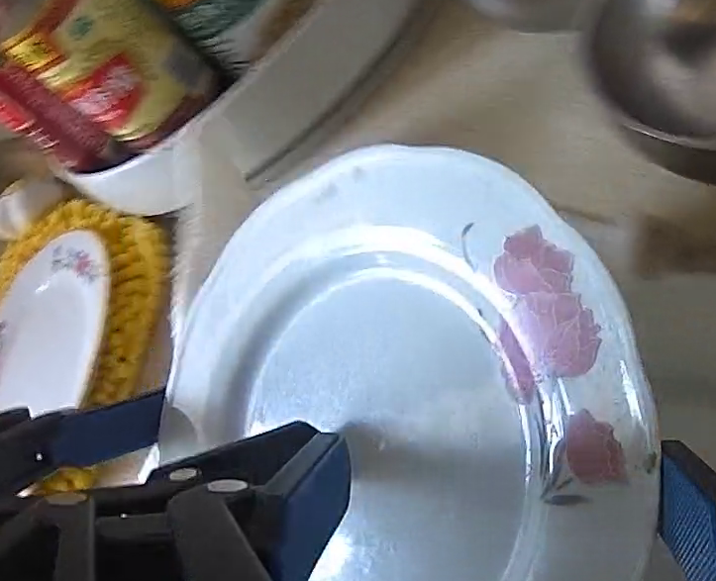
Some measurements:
| est. distance the spot at pixel (x=691, y=374) to the spot at pixel (x=325, y=228) (cm) | 10.8 |
| est. distance the spot at pixel (x=552, y=445) to the spot at pixel (x=549, y=571) (cm) | 2.4 |
| est. distance the spot at pixel (x=17, y=186) to the spot at pixel (x=117, y=86) (cm) | 22.8 |
| the spot at pixel (x=553, y=249) z distance from camera (cm) | 13.1 |
| closest between the spot at pixel (x=325, y=228) and the spot at pixel (x=17, y=186) | spot at pixel (x=325, y=228) |
| estimated depth of the spot at pixel (x=549, y=571) (cm) | 12.5 |
